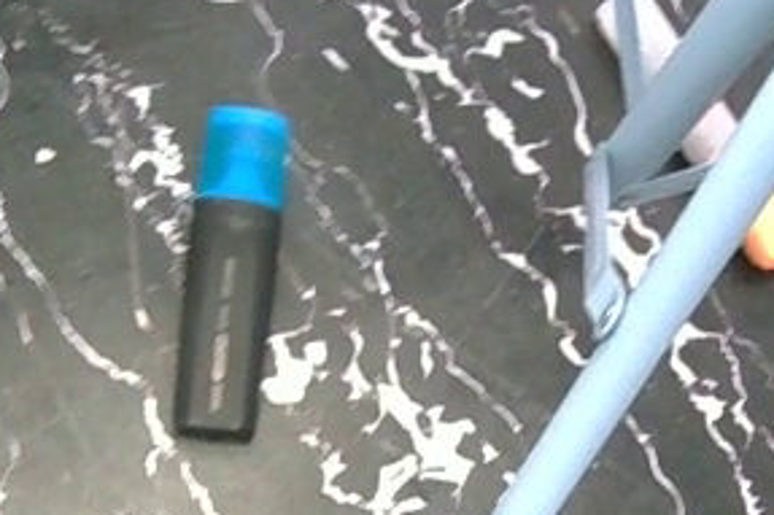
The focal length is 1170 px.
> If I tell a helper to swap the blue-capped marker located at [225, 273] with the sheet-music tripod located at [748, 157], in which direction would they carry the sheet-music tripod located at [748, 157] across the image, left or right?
left
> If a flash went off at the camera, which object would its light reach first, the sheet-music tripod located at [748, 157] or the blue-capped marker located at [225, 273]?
the sheet-music tripod
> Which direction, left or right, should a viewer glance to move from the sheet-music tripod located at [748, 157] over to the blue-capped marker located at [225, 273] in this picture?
left
